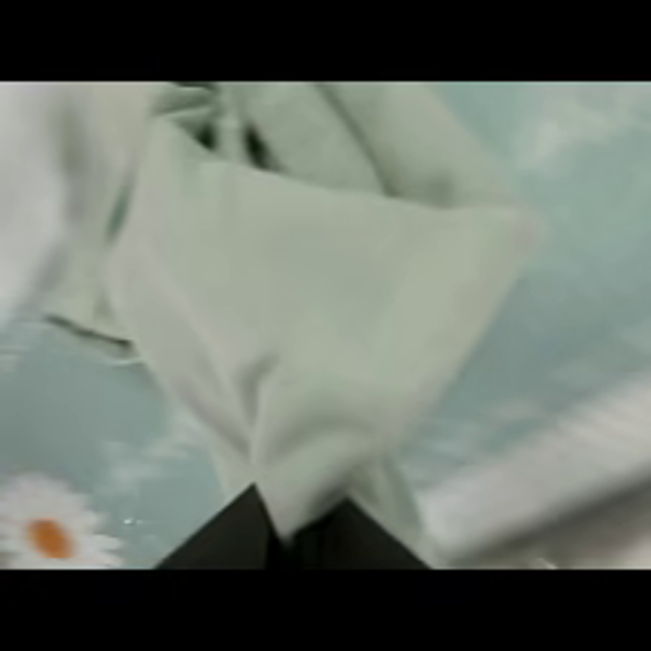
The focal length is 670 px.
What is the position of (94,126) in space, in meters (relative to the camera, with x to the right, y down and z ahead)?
(-0.103, -0.129, 0.365)

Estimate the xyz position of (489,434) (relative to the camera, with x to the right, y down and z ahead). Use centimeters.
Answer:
(11.8, 4.1, 37.9)

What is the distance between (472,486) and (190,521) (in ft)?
0.65

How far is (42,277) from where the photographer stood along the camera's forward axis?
42.0cm

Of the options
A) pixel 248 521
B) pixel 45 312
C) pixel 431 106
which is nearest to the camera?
pixel 248 521

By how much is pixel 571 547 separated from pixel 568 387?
0.11 metres

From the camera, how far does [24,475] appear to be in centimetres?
49.7

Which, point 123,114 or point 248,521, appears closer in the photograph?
point 248,521

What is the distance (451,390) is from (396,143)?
138 millimetres

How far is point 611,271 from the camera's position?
32.0 centimetres

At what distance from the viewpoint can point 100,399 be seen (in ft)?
1.47

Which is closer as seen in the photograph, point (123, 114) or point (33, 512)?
point (123, 114)

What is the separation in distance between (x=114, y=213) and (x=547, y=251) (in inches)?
9.22

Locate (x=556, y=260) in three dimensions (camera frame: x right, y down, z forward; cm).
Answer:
(13.4, -5.0, 32.6)

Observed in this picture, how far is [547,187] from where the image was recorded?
1.024 ft

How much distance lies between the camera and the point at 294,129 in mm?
331

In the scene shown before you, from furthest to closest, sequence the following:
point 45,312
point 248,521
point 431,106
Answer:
point 45,312 > point 431,106 > point 248,521

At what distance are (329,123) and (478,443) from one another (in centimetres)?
19.5

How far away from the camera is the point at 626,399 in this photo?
0.35m

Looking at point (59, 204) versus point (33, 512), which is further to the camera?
point (33, 512)

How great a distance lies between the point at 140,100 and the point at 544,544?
0.34 metres

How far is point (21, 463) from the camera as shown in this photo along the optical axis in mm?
491

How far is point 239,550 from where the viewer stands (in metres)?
0.14
